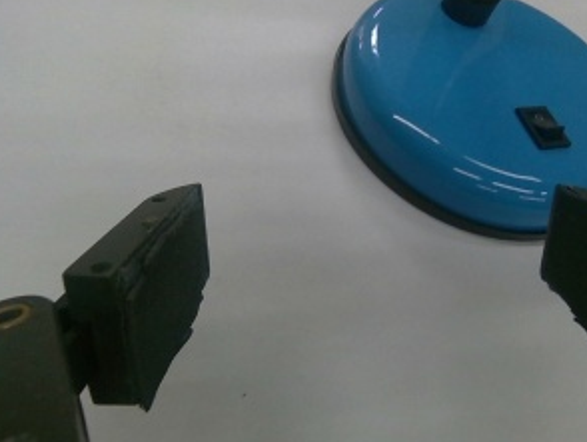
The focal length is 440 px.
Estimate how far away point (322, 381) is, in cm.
12.9
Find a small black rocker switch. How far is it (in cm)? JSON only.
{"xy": [546, 127], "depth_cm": 17.1}
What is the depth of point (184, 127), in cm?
17.0
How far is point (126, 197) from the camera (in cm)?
14.8
